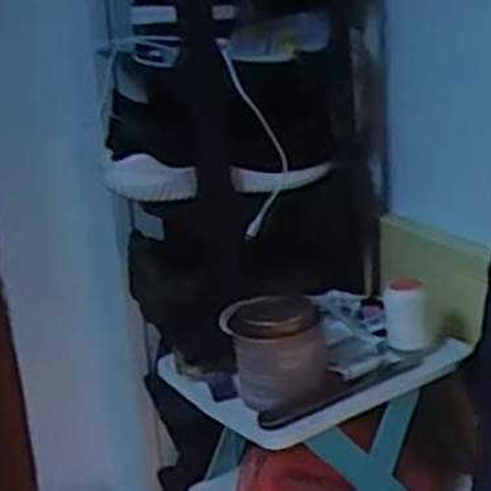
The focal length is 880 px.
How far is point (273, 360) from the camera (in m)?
0.809
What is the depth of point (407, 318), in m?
0.881
